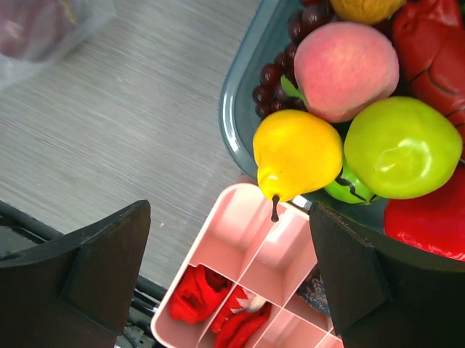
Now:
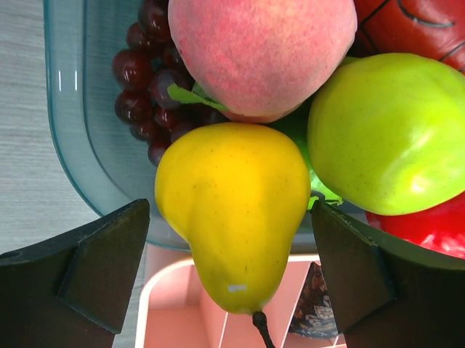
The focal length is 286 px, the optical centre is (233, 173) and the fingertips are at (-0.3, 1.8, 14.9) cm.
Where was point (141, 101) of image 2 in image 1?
[268, 92]
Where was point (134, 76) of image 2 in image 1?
[270, 77]
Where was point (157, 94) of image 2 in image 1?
[277, 90]
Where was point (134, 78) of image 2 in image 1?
[270, 78]
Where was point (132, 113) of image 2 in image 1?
[261, 97]
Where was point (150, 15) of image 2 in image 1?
[290, 50]
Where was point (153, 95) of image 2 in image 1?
[275, 91]
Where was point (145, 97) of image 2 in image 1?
[270, 91]
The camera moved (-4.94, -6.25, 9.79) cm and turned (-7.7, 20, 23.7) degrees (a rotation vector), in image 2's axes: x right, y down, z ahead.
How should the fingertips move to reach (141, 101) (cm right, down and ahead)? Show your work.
Same point in image 1: (268, 92)
Lens distortion: small
With the camera's turn undone = (268, 92) rotated by (7.7, -20, -23.7) degrees = (121, 59)
Disparity in y = 59 − 101 = -42 px
Pixels from centre = 59 − 173 = -114 px
Depth = (focal length × move down − pixels from centre × move ahead) ÷ disparity = (286 × (-6.25) − (-114) × 9.79) ÷ (-42) = (-1787.5 − (-1116.06)) ÷ (-42) = -671.44 ÷ (-42) = 16.0 cm
Right of the camera = (x − centre x) × depth ÷ focal length = (141 − 233) × 16.0 ÷ 286 = -5.1 cm
Down from the camera = (y − centre y) × depth ÷ focal length = (101 − 173) × 16.0 ÷ 286 = -4.0 cm
Offset = (right, down, depth) − fingertips = (-5.1, -4.0, 16.0) − (-0.3, 1.8, 14.9) = (-4.8, -5.8, 1.1) cm
If I closed now, would that point be between the fingertips? no
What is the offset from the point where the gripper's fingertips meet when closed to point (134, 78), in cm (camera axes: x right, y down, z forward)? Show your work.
Same point in image 1: (270, 78)
Lens distortion: small
With the camera's turn undone = (270, 78) rotated by (7.7, -20, -23.7) degrees = (116, 43)
Disparity in y = 43 − 78 = -35 px
Pixels from centre = 43 − 173 = -130 px
Depth = (focal length × move down − pixels from centre × move ahead) ÷ disparity = (286 × (-6.25) − (-130) × 9.79) ÷ (-35) = (-1787.5 − (-1272.7)) ÷ (-35) = -514.8 ÷ (-35) = 14.7 cm
Right of the camera = (x − centre x) × depth ÷ focal length = (134 − 233) × 14.7 ÷ 286 = -5.1 cm
Down from the camera = (y − centre y) × depth ÷ focal length = (78 − 173) × 14.7 ÷ 286 = -4.9 cm
Offset = (right, down, depth) − fingertips = (-5.1, -4.9, 14.7) − (-0.3, 1.8, 14.9) = (-4.8, -6.7, -0.2) cm
If I closed now, would that point be between the fingertips? no
